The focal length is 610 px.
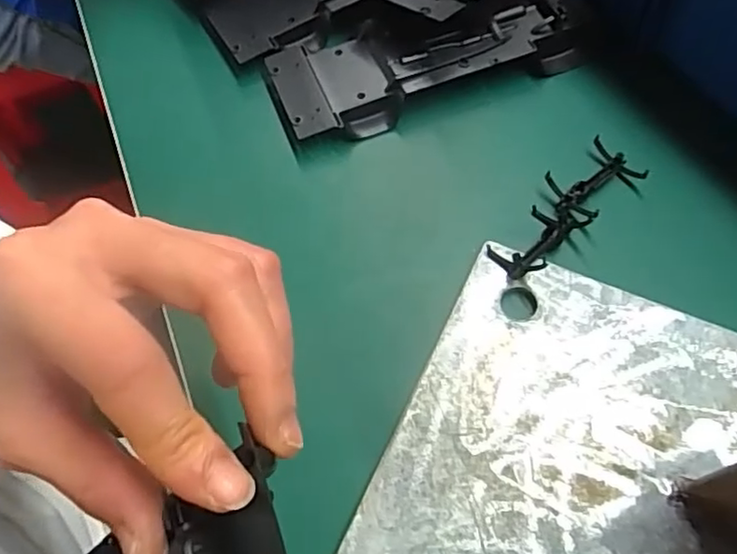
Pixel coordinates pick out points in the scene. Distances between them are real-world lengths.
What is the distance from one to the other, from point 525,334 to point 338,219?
119 millimetres

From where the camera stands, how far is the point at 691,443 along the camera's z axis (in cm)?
26.6

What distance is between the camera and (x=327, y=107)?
1.177 ft

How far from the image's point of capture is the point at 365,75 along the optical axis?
0.37 metres

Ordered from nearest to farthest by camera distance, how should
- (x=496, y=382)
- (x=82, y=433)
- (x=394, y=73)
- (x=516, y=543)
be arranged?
1. (x=82, y=433)
2. (x=516, y=543)
3. (x=496, y=382)
4. (x=394, y=73)

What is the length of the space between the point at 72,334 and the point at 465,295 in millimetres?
200

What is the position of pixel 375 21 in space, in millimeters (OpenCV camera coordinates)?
(4, -161, 386)

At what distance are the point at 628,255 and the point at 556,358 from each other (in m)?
0.08

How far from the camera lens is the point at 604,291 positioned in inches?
11.90

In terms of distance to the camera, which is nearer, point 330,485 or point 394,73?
point 330,485

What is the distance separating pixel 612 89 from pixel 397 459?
0.854 ft

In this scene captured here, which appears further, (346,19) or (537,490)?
(346,19)

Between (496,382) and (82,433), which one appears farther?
(496,382)

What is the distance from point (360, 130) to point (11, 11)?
589mm

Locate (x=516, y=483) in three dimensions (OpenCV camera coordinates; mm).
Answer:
(63, 88, 262)

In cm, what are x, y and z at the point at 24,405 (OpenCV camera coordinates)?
(-9.9, 3.7, 17.7)

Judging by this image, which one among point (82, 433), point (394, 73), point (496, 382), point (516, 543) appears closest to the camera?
point (82, 433)

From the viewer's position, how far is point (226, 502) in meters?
0.15

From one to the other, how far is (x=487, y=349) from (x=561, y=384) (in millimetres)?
37

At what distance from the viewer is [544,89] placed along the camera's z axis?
379 mm

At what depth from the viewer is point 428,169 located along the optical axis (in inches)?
13.91

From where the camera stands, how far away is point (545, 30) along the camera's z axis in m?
0.37

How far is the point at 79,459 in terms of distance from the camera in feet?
0.56
